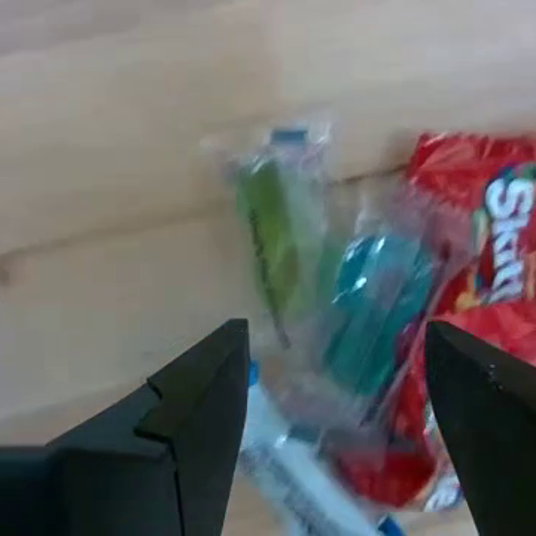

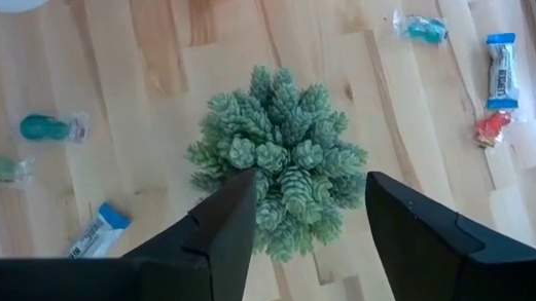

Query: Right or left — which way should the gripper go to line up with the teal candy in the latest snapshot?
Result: Left.
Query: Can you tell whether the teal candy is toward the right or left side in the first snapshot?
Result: Right.
